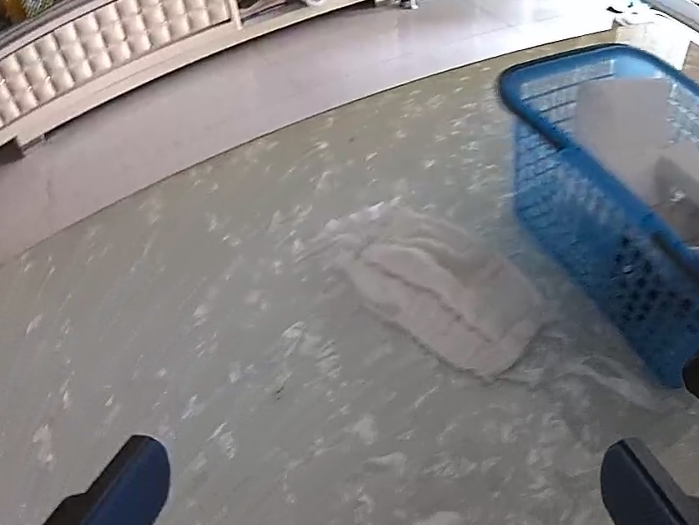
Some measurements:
left or right: which way must the blue plastic basket located at (615, 223) shift to be centred horizontally in the frame?
Left.
in the frame, does the folded white towel located at (445, 298) sit left or right of the blue plastic basket located at (615, 223)?
Left.
